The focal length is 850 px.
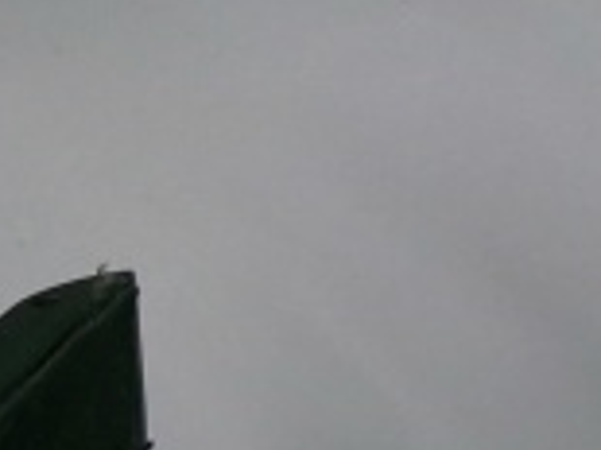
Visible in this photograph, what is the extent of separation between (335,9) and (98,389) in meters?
0.192

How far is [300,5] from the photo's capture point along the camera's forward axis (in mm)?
258

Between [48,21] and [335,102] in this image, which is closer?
[335,102]

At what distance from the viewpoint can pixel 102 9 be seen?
0.274m

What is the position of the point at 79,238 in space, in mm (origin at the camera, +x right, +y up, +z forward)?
(-53, -3, 214)

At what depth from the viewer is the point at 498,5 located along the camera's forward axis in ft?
0.794

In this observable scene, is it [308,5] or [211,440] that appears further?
[308,5]

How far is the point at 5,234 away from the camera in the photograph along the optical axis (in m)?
0.220

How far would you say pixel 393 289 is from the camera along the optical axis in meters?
0.186

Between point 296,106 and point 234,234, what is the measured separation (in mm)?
45

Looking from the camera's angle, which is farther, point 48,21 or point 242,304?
point 48,21

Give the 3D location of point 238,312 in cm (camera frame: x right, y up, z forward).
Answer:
(-1.3, -1.9, 19.1)

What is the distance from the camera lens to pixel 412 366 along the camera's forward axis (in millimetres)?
173

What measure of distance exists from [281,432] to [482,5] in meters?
0.141

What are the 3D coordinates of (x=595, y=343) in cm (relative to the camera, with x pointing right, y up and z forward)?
(6.1, -2.4, 16.7)

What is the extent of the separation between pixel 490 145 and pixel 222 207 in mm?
68

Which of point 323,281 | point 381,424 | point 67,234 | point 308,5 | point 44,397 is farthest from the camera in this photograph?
point 308,5

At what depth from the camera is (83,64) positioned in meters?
0.258

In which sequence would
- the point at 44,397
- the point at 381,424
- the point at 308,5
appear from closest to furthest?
the point at 44,397, the point at 381,424, the point at 308,5

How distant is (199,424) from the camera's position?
174mm

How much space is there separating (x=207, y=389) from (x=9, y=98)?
0.120 meters

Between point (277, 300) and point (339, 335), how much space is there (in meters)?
0.018

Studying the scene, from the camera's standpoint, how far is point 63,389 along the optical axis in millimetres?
76
